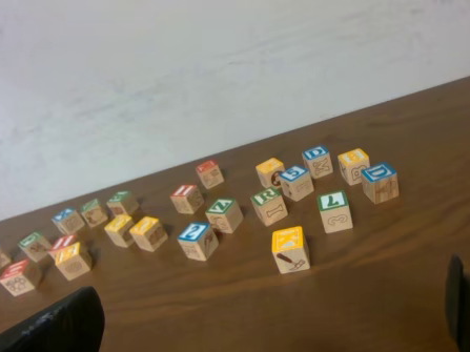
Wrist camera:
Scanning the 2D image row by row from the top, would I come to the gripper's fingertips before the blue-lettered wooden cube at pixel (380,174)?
no
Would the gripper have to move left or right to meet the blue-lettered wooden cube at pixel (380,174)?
right
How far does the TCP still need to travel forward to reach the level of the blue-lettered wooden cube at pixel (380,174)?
about 27.3 cm
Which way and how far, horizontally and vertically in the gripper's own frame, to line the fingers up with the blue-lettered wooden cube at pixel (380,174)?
right: 12.2 cm, down: 7.0 cm
